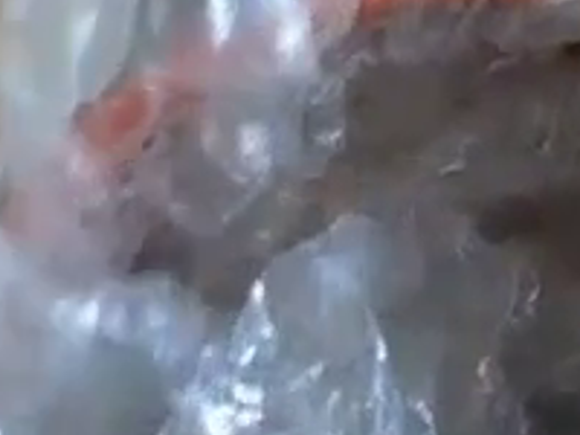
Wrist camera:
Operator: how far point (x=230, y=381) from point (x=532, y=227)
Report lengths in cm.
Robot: 3.2
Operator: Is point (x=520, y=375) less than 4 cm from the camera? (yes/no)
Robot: no
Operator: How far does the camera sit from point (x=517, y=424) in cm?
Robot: 8.4
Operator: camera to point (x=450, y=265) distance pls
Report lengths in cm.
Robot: 8.5
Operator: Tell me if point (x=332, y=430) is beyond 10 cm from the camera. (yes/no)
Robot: no
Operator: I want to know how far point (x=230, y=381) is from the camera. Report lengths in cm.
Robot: 7.8
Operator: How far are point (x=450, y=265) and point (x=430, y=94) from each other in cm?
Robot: 1.6
